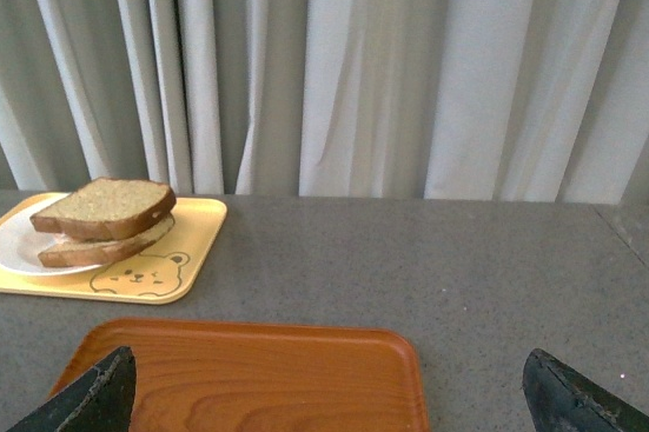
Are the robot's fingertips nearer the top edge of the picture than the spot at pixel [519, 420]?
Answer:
Yes.
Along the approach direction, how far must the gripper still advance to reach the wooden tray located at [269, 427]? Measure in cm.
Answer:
17.5 cm forward.
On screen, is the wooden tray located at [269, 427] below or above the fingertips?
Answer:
In the image, the wooden tray located at [269, 427] is below the fingertips.
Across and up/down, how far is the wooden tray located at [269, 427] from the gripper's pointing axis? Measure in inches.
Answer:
Go 1.0 in left and 9.1 in down.
